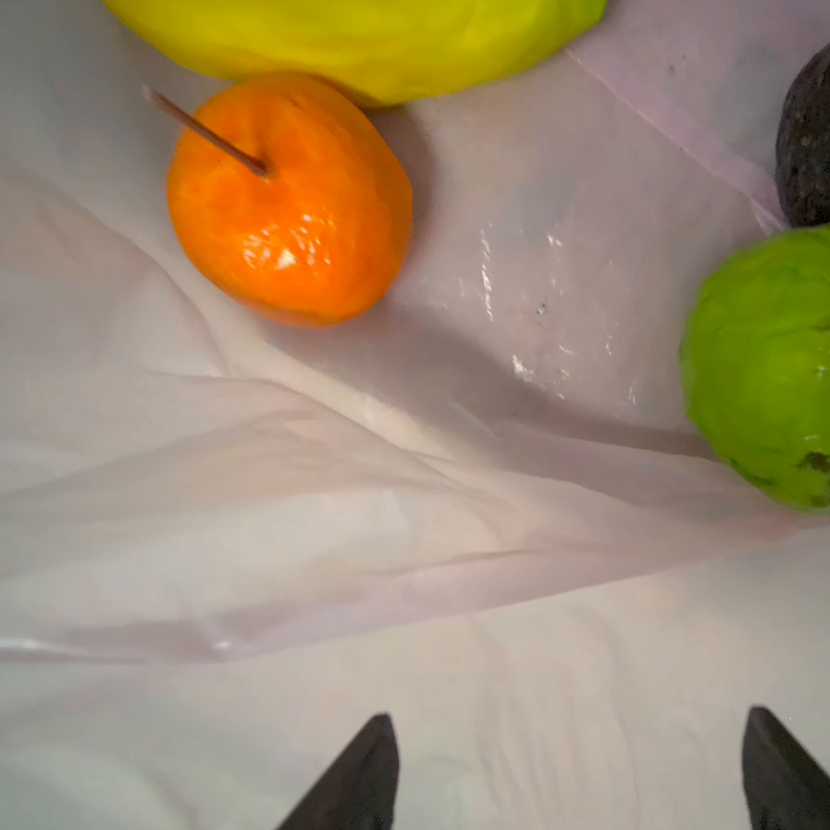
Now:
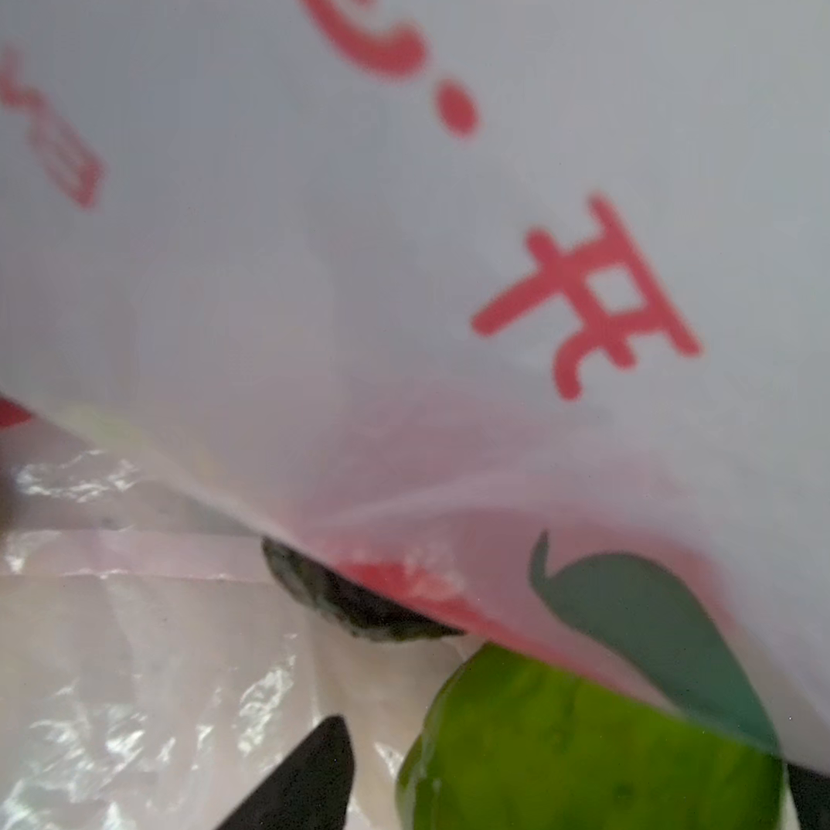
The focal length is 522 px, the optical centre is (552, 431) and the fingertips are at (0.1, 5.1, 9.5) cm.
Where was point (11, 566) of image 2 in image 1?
[579, 60]
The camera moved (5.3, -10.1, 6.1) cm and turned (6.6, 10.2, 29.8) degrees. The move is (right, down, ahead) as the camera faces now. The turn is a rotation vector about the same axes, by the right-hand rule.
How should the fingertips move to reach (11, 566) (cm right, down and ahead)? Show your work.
In image 1: (579, 60)
Lens distortion: small, but non-square pixels can throw off triangulation
Estimated depth ≈ 11.7 cm
Right of the camera ≈ -12.2 cm
Down from the camera ≈ 2.8 cm
From the fingertips = (right, down, depth) - fingertips = (-12.2, 2.8, 11.7) - (0.1, 5.1, 9.5) = (-12.3, -2.3, 2.2) cm
Between the fingers? no
